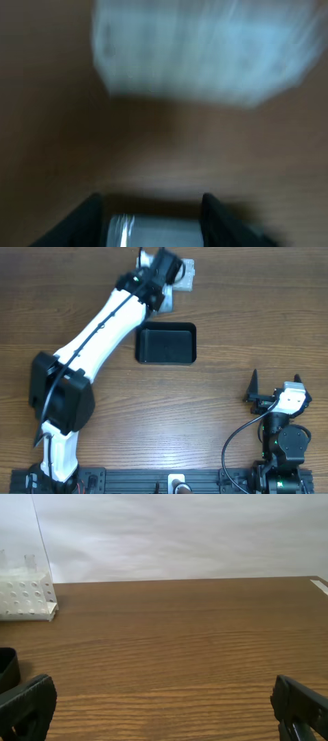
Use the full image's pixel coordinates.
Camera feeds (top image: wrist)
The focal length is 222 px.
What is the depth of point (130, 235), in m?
0.235
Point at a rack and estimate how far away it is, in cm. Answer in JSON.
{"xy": [210, 50], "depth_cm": 21.6}
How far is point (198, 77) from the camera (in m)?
0.250
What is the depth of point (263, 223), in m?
0.237
